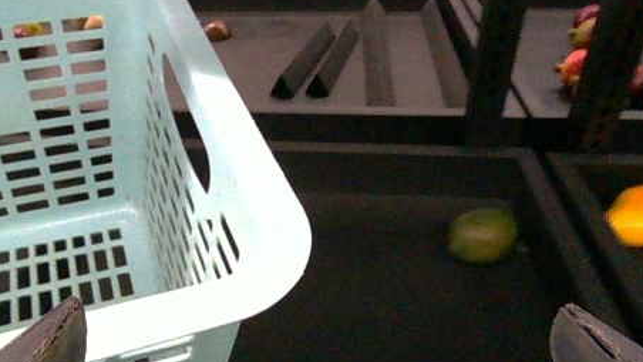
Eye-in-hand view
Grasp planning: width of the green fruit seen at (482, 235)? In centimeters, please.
approx. 8.5 centimeters
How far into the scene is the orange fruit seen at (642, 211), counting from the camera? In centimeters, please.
approx. 72.9 centimeters
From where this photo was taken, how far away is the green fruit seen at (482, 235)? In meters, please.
approx. 0.698 meters
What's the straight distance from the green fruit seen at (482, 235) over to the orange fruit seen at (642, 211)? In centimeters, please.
approx. 22.4 centimeters
